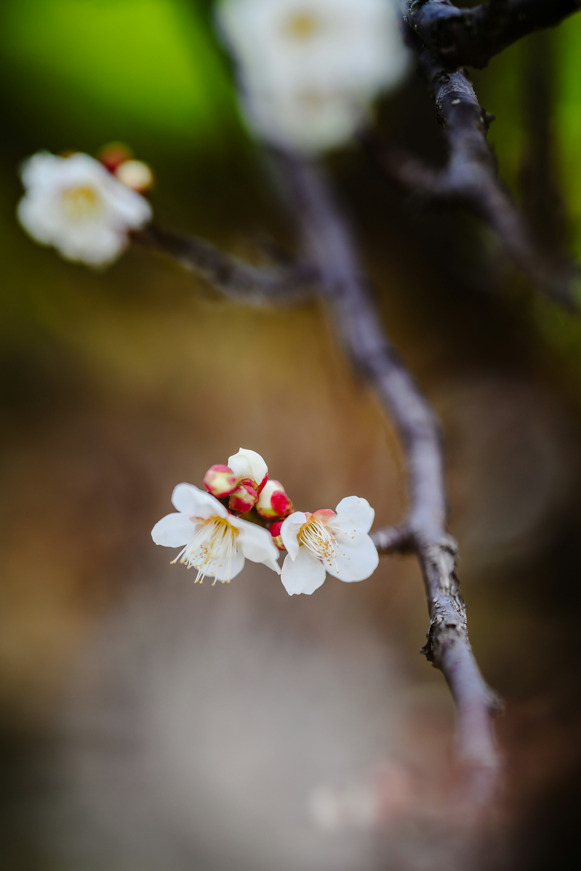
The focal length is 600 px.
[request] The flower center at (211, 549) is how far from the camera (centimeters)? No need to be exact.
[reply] 12cm
